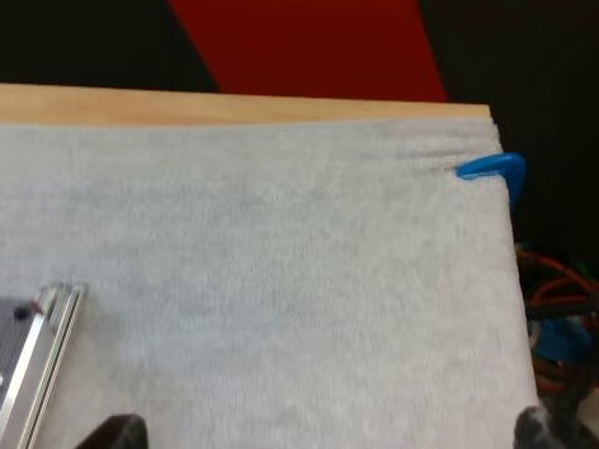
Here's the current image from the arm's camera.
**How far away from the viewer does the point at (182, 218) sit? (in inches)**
~23.2 inches

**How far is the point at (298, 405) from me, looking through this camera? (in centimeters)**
~50.1 centimeters

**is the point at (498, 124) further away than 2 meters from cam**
no

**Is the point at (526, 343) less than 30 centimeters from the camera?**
no

